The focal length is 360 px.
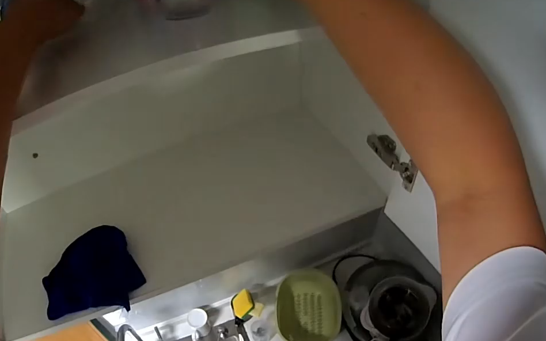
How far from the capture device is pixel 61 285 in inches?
18.80

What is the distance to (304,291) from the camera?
1.384 metres

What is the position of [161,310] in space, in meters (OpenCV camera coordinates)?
(-0.444, 0.561, 1.299)

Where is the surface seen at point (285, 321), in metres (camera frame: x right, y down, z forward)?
(0.059, 0.567, 1.269)

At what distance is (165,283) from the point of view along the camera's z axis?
51.7 cm

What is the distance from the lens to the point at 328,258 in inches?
57.61

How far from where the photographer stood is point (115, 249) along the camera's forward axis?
533 mm

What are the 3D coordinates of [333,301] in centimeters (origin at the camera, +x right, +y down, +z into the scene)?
(24.4, 48.9, 128.0)

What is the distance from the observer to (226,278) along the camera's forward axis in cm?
133.1

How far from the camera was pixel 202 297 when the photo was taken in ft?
4.343

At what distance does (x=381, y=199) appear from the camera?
2.100 ft

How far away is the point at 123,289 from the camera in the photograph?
48.4cm
